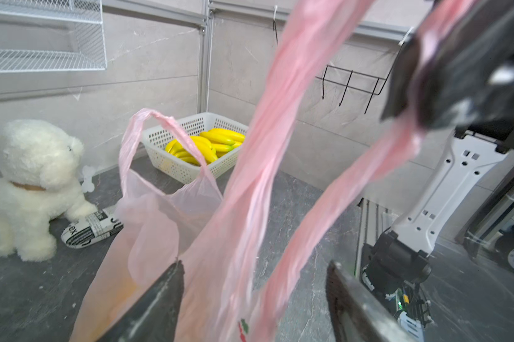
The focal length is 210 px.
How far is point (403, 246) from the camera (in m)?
0.377
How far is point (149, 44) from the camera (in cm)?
64.6
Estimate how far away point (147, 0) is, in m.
0.577
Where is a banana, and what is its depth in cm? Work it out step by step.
Location: (213, 137)
Endpoints: (199, 134), (234, 141)
Size in pixels = sqrt((234 - 199)**2 + (141 - 134)**2) = 36 px
Real size ~ 12.6 cm
Depth = focal length * real size / size in pixels = 210 * 12.6 / 36 = 73.5 cm
